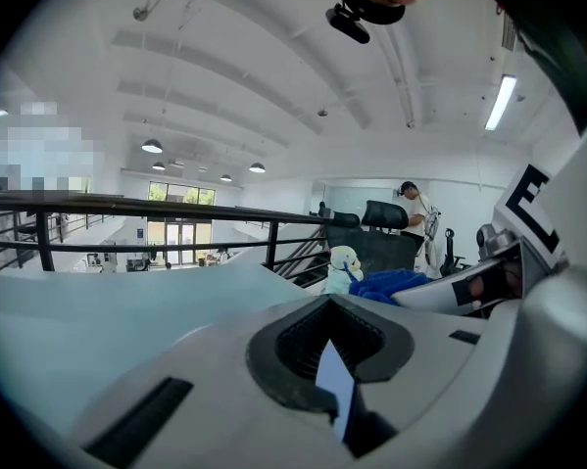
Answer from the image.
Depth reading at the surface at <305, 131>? Roughly 3.9 m
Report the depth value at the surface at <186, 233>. Roughly 5.1 m
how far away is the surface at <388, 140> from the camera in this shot Roughly 2.9 m
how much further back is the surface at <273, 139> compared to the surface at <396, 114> Roughly 2.0 m
